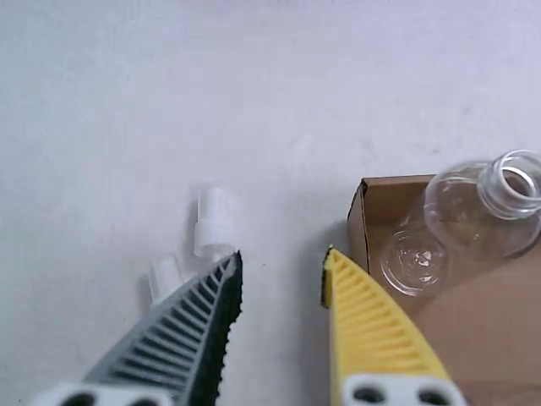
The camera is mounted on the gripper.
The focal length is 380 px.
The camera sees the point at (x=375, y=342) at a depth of 10 centimetres.
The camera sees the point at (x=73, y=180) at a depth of 24 centimetres.
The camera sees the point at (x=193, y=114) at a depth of 26 centimetres.
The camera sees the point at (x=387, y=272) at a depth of 21 centimetres.
